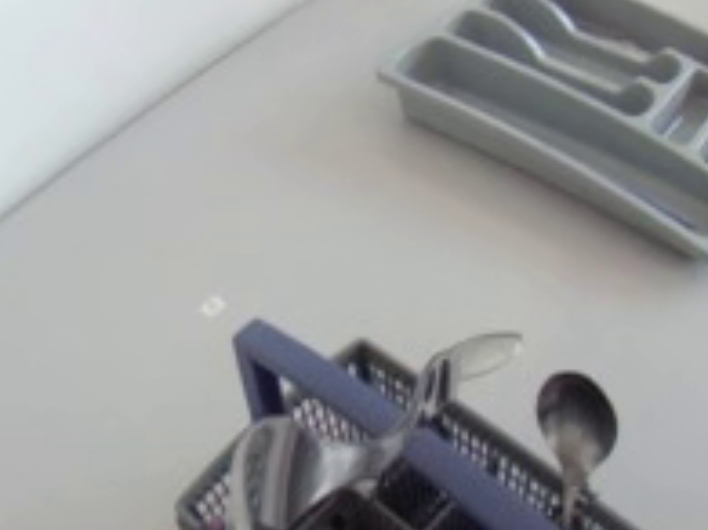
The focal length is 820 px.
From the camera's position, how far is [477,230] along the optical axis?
69.5 centimetres

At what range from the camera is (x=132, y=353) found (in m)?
0.646

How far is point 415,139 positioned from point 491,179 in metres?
0.092

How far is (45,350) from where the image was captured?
65.7 centimetres

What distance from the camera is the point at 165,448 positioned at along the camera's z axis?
58.1 centimetres

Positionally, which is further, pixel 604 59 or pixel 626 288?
pixel 604 59

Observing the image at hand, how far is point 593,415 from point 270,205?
1.402ft

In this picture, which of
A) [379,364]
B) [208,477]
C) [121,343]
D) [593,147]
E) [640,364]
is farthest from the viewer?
[593,147]

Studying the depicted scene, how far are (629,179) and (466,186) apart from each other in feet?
0.495

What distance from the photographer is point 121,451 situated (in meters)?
0.583

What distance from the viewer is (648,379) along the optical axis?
1.902 ft

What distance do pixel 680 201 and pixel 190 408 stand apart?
1.488 feet

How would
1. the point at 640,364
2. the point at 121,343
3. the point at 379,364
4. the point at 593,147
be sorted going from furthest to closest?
the point at 593,147 > the point at 121,343 > the point at 640,364 > the point at 379,364

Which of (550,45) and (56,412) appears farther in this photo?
(550,45)

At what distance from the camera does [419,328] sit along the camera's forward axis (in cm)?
63.3

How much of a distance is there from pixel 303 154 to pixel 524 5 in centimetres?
30.2

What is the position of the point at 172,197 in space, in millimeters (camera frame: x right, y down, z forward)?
(-171, -65, 767)

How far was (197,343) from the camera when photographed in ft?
2.119

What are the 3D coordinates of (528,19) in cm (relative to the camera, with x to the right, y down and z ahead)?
(19.5, -26.6, 85.9)

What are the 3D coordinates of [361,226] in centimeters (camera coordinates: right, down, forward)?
(0.7, -3.3, 71.2)

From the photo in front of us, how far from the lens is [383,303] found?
2.140 ft

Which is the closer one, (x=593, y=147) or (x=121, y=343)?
(x=121, y=343)

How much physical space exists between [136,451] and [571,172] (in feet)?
1.358
